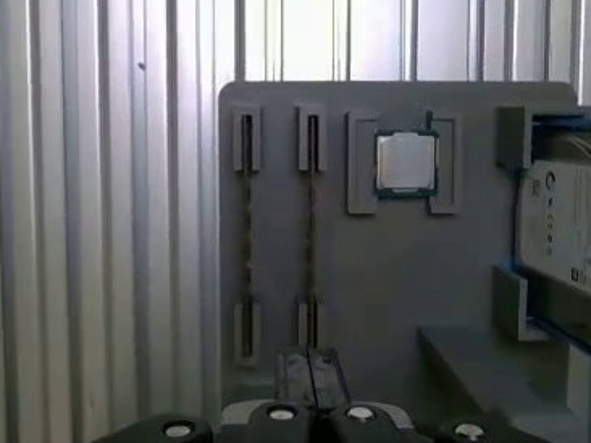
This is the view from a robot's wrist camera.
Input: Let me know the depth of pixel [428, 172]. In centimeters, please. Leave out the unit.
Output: 36.1
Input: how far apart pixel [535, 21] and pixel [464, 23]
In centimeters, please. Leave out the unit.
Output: 4.2
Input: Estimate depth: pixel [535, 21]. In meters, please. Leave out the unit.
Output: 0.370
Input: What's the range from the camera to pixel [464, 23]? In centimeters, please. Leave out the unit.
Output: 36.7
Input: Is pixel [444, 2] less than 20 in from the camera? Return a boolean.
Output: true
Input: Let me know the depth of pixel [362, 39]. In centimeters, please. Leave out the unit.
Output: 36.5
